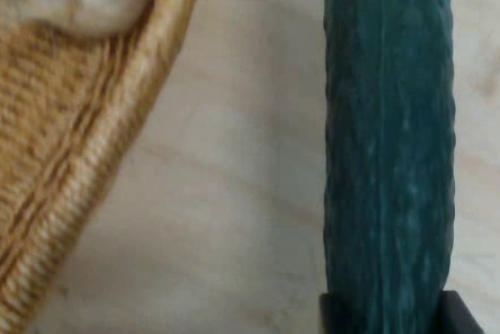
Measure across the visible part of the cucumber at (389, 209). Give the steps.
Physical size ≈ 3.5 cm
Edges: (324, 209), (454, 209)
Apparent size = 454 - 324 = 130 px
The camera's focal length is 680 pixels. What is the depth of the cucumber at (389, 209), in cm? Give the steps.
Depth = focal length * physical size / apparent size = 680 * 3.5 / 130 = 18.3 cm
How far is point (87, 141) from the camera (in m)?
0.20
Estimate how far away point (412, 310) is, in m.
0.18
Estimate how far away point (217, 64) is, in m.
0.28
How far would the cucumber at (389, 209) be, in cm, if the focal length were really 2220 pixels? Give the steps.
Depth = focal length * physical size / apparent size = 2220 * 3.5 / 130 = 59.8 cm
